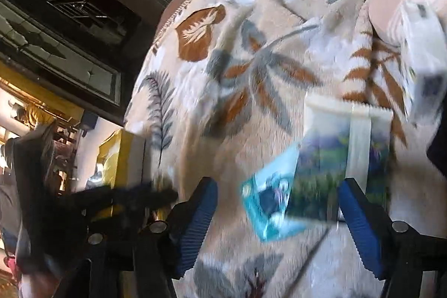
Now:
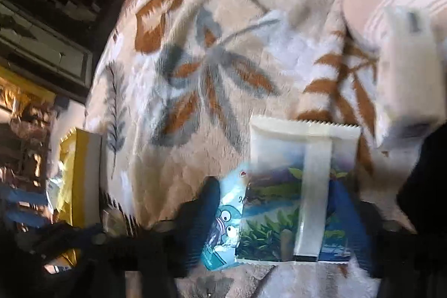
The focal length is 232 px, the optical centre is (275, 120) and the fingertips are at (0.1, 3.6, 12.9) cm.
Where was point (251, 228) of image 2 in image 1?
[302, 188]
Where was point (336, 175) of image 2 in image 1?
[374, 145]
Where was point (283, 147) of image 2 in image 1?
[332, 120]
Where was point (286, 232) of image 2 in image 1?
[333, 192]
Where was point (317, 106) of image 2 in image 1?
[355, 89]
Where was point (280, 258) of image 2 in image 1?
[327, 217]
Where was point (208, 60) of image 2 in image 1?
[257, 62]
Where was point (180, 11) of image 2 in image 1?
[225, 23]
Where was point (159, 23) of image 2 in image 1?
[204, 34]
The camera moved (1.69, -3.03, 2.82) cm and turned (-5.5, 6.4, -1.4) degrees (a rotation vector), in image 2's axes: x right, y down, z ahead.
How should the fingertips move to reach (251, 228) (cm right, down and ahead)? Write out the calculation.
Match in image 1: (302, 188)
Lens distortion: too large to triangulate
Depth ≈ 11.7 cm
Right of the camera ≈ -1.3 cm
Down from the camera ≈ 5.9 cm
From the fingertips = (right, down, depth) − fingertips = (-1.3, 5.9, 11.7) − (0.1, 3.6, 12.9) = (-1.4, 2.3, -1.2) cm
Between the fingers? no
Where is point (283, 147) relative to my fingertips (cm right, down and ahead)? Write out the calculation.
Match in image 1: (332, 120)
Lens distortion: small
With the camera's turn undone = (332, 120) rotated by (5.5, -6.4, 1.4) degrees = (306, 99)
Parallax in y = 99 − 147 = -48 px
Pixels from centre = 99 − 120 = -21 px
Depth = (focal length × move down − pixels from centre × move ahead) / parallax = (232 × (-3.03) − (-21) × 2.82) / (-48) = (-702.96 − (-59.22)) / (-48) = -643.74 / (-48) = 13.4 cm
Right of the camera = (x − centre x) × depth / focal length = (283 − 275) × 13.4 / 232 = 0.5 cm
Down from the camera = (y − centre y) × depth / focal length = (147 − 120) × 13.4 / 232 = 1.6 cm
From the fingertips = (right, down, depth) − fingertips = (0.5, 1.6, 13.4) − (0.1, 3.6, 12.9) = (0.4, -2.0, 0.5) cm
Between the fingers? no
